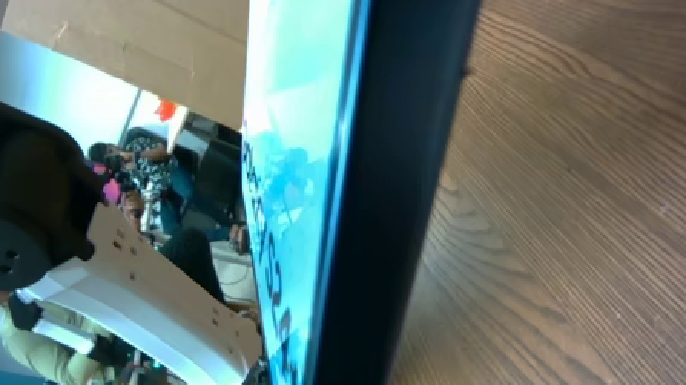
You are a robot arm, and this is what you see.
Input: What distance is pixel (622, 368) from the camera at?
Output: 31.7 cm
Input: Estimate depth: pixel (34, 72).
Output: 331.0 cm
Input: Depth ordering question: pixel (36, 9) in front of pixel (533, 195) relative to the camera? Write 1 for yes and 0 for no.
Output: 0
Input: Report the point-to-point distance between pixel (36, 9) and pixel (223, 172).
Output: 286.7 cm
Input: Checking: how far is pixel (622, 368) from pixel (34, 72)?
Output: 389.2 cm
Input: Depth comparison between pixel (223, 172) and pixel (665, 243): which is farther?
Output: pixel (223, 172)
